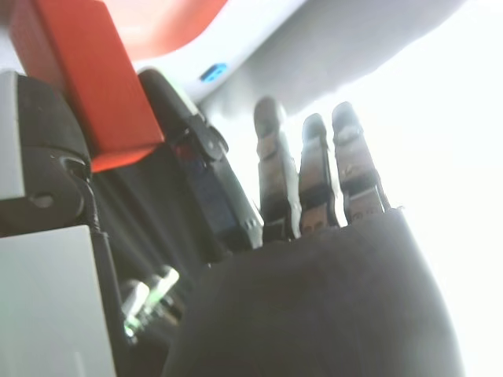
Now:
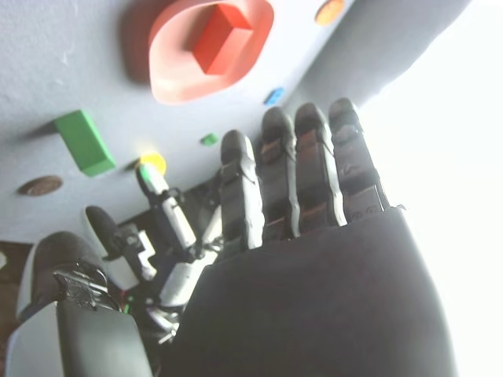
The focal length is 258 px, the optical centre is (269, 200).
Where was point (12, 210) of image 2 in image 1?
out of view
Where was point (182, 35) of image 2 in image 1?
out of view
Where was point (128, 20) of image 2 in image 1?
out of view
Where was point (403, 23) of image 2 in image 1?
[374, 23]
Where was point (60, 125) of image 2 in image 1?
out of view
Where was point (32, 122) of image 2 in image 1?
out of view
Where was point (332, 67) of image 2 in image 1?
[285, 53]
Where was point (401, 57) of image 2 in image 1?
[364, 60]
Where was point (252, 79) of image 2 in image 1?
[192, 48]
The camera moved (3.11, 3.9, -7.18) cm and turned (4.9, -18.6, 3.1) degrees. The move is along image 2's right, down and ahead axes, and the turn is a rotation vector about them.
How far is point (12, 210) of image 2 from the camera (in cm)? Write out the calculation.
Match in image 1: out of view, so can't triangulate
Depth by eye ~ 36.5 cm
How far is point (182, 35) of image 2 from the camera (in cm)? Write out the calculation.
Match in image 1: out of view, so can't triangulate
Depth by eye ~ 24.4 cm
